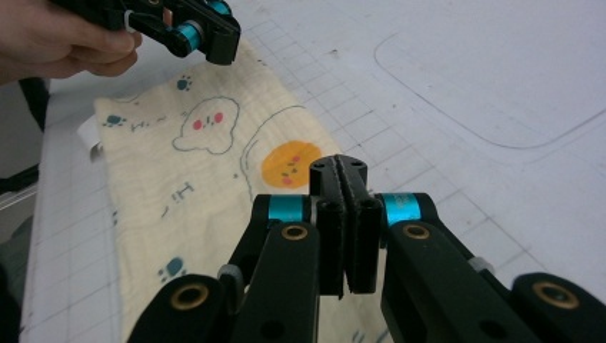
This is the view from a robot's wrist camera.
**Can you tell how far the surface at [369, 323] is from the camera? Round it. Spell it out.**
Five inches

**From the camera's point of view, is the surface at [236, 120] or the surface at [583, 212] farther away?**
The surface at [236, 120]

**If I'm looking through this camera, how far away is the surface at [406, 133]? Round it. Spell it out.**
Seven inches

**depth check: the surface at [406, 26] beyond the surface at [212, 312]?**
Yes

